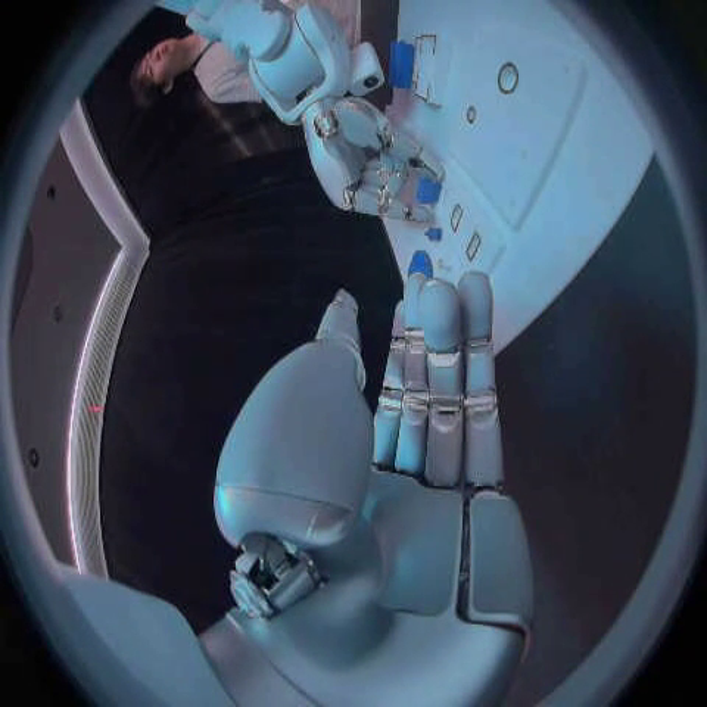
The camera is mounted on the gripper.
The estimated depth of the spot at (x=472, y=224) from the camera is 6.2 inches.
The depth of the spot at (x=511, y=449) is 6.1 inches.
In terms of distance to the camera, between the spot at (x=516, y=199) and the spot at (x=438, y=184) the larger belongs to the spot at (x=438, y=184).
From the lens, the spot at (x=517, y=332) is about 5.2 inches away.
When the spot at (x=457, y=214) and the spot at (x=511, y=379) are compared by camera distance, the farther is the spot at (x=457, y=214).
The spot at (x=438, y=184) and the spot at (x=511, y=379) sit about 7.4 inches from each other.
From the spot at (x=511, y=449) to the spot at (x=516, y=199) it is 7.1 inches.
